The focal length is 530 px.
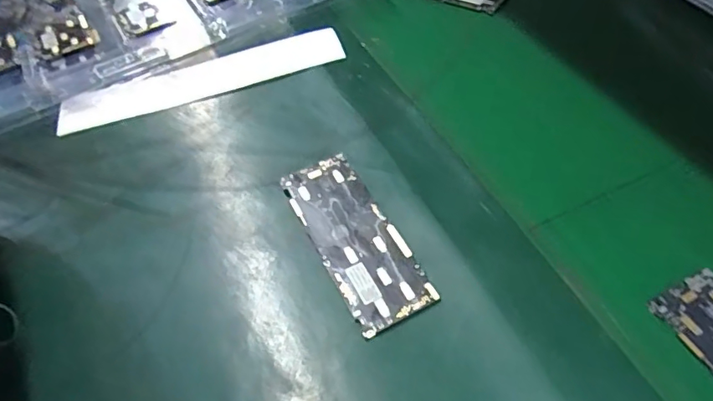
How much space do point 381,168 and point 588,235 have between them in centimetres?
13.5

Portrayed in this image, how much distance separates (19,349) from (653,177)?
366 mm

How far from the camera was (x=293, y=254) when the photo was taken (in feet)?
1.013

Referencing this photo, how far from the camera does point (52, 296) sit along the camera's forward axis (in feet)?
1.005

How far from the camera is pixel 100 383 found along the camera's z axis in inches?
10.88

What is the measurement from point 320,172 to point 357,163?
2.7 centimetres

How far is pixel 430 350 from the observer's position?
25.7 centimetres

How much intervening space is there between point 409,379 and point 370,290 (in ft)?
0.172

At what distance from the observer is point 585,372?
0.239 metres

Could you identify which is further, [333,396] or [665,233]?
[665,233]

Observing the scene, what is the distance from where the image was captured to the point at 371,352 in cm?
26.2

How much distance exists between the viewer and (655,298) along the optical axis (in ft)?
0.853

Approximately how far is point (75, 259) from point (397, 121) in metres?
0.215

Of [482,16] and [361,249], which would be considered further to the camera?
[482,16]

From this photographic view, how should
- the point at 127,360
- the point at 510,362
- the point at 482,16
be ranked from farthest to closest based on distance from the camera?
the point at 482,16 → the point at 127,360 → the point at 510,362

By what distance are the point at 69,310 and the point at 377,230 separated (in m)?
0.170

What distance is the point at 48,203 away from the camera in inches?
14.36

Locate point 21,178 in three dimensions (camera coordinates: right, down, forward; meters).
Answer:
(-0.223, -0.015, 0.384)

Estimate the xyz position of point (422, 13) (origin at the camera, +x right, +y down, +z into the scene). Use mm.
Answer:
(63, -172, 481)

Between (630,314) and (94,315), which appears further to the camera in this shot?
(94,315)

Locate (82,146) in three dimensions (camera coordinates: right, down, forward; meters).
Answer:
(-0.194, -0.040, 0.405)

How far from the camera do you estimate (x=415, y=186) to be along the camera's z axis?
331mm

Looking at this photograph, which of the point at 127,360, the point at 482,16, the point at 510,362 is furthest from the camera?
the point at 482,16
